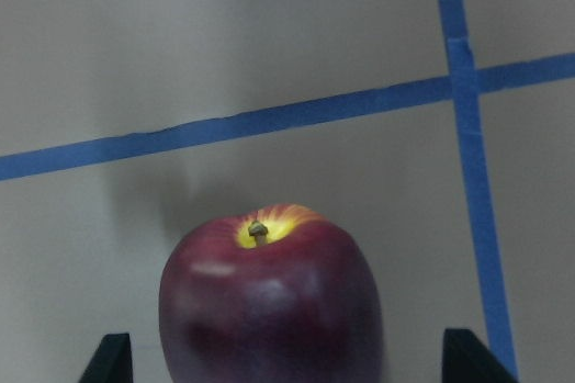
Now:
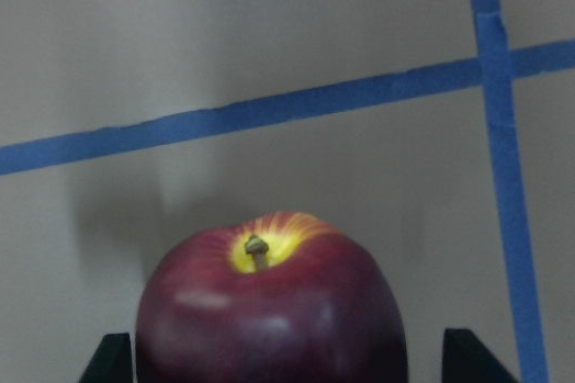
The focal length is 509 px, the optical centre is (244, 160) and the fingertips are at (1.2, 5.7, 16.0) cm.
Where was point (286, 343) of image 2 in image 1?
[280, 299]
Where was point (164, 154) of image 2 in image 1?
[182, 155]
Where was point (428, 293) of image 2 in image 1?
[408, 277]
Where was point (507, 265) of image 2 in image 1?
[476, 253]
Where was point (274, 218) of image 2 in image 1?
[274, 209]
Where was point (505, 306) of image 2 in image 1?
[475, 290]
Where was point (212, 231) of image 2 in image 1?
[222, 218]
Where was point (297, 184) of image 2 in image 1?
[295, 182]
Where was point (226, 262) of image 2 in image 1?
[233, 241]
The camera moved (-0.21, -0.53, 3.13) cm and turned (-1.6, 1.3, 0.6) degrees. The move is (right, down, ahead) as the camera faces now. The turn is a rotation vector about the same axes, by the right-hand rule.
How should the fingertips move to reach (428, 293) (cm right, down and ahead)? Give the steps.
In image 1: (408, 277)
Lens distortion: small
Without the rotation = (408, 277) rotated by (1.6, -1.3, -0.6) degrees = (396, 260)
Shift in y = 260 - 293 = -33 px
Pixels from centre = 260 - 160 = 100 px
Depth = (focal length × move down - pixels from centre × move ahead) / shift = (509 × (-0.53) - 100 × 3.13) / (-33) = (-269.77 - 313) / (-33) = -582.77 / (-33) = 17.7 cm
Right of the camera = (x - centre x) × depth / focal length = (428 - 244) × 17.7 / 509 = 6.4 cm
Down from the camera = (y - centre y) × depth / focal length = (293 - 160) × 17.7 / 509 = 4.6 cm
Offset = (right, down, depth) - fingertips = (6.4, 4.6, 17.7) - (1.2, 5.7, 16.0) = (5.2, -1.1, 1.7) cm
Would the fingertips close on that exact spot? no
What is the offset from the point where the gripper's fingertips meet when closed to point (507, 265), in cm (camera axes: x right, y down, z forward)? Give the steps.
In image 1: (476, 253)
Lens distortion: small
Without the rotation = (476, 253) rotated by (1.6, -1.3, -0.6) degrees = (462, 235)
Shift in x = 462 - 507 = -45 px
Pixels from centre = 462 - 244 = 218 px
Depth = (focal length × move right - pixels from centre × move ahead) / shift = (509 × (-0.21) - 218 × 3.13) / (-45) = (-106.89 - 682.34) / (-45) = -789.23 / (-45) = 17.5 cm
Right of the camera = (x - centre x) × depth / focal length = (507 - 244) × 17.5 / 509 = 9.0 cm
Down from the camera = (y - centre y) × depth / focal length = (265 - 160) × 17.5 / 509 = 3.6 cm
Offset = (right, down, depth) - fingertips = (9.0, 3.6, 17.5) - (1.2, 5.7, 16.0) = (7.8, -2.1, 1.5) cm
Would the fingertips close on that exact spot? no
